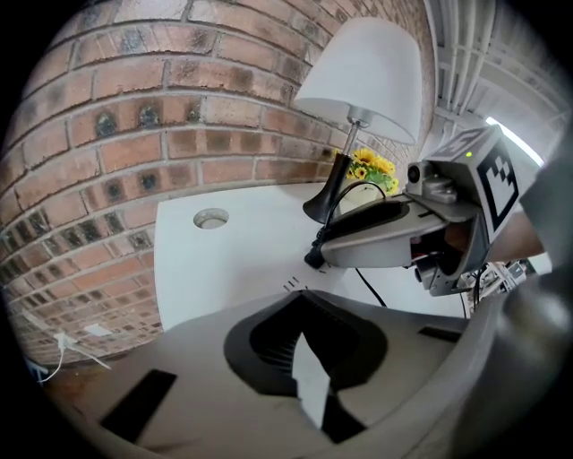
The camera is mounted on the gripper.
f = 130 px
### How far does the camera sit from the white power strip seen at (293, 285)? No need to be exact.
0.15 m

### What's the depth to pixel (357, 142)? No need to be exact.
0.50 m

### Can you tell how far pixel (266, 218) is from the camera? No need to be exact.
0.24 m

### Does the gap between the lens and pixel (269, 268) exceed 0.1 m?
yes

